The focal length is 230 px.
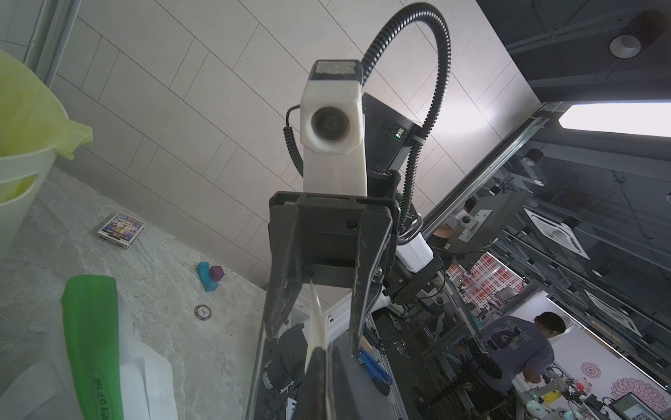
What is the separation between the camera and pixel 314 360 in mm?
83

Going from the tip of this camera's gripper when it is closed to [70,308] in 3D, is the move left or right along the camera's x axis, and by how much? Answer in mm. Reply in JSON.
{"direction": "left", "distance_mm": 191}

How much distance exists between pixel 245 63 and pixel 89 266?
0.52 m

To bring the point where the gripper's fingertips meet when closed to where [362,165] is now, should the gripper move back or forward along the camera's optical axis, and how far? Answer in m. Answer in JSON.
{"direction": "forward", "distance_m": 0.085}

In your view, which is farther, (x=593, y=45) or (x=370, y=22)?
(x=593, y=45)

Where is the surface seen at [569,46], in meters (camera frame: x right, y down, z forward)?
(1.689, -1.130, 1.626)

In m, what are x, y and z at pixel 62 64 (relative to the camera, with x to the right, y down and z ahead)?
(-0.593, -0.330, 0.526)

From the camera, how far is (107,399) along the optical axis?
0.514ft

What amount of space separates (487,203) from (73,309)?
2.998 ft

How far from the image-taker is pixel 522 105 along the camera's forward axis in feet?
2.18

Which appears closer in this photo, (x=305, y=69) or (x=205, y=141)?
(x=305, y=69)

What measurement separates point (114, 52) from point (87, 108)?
145mm

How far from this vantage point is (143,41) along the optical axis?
52.5cm

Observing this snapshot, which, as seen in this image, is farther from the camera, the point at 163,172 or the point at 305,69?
the point at 163,172

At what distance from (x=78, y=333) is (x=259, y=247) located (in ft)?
1.96

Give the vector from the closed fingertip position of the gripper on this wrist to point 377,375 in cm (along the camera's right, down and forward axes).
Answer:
(17.3, 43.7, 69.2)

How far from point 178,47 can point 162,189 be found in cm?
33.5

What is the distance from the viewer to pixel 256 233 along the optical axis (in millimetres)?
742

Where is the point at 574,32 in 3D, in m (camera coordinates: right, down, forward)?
(1.645, -1.166, 1.554)

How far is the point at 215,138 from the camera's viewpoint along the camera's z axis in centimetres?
62.2

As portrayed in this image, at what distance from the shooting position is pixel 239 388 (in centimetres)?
48.5

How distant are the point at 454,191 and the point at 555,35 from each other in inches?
76.71

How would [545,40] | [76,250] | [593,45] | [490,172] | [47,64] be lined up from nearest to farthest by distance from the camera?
[76,250] → [47,64] → [490,172] → [593,45] → [545,40]

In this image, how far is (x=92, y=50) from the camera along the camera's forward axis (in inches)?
20.56

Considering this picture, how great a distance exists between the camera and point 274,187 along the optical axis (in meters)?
0.69

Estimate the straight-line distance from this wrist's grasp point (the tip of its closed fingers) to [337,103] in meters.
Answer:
0.13

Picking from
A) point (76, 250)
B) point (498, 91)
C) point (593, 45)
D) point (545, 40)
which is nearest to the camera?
point (76, 250)
